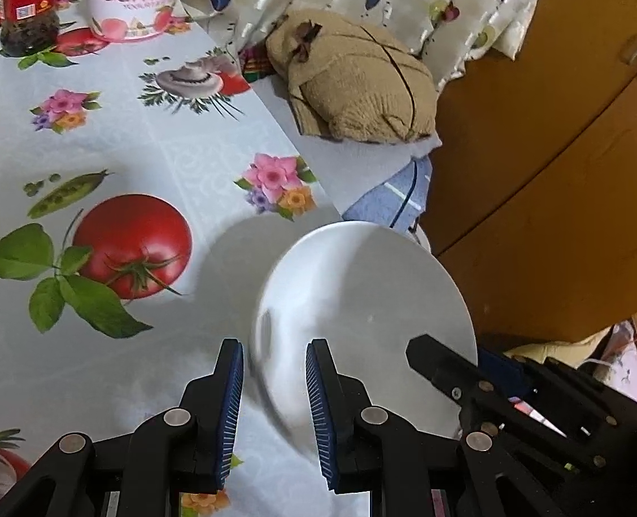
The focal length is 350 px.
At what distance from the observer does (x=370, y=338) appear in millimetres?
176

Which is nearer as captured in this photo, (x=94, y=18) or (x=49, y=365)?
(x=49, y=365)

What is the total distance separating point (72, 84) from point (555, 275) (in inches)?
36.57

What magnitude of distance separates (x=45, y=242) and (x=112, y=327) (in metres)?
0.07

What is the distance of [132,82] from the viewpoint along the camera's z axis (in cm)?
22.8

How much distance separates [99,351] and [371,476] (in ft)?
0.45

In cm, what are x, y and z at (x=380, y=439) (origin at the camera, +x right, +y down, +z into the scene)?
(1.5, 4.0, 7.0)

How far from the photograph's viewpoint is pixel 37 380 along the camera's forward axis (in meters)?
0.12

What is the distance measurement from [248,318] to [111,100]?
0.20 metres

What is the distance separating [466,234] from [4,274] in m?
0.93

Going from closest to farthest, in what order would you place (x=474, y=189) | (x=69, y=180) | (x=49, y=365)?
(x=49, y=365)
(x=69, y=180)
(x=474, y=189)

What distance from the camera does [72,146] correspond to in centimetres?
18.0

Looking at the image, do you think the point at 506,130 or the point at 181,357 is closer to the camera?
the point at 181,357

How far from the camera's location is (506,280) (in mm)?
808

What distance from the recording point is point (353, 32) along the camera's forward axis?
0.47 m

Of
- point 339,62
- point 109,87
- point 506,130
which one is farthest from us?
point 506,130

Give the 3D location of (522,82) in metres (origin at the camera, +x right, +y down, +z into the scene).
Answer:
(0.465, -0.382, 0.598)

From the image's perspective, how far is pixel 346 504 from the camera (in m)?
0.15

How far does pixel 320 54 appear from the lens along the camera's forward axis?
1.403ft

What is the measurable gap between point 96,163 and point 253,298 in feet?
0.44

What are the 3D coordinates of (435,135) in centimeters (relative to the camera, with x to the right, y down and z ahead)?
(27.6, -28.2, 73.9)

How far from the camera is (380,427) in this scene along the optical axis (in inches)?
2.92

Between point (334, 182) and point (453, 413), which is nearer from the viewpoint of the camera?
point (453, 413)
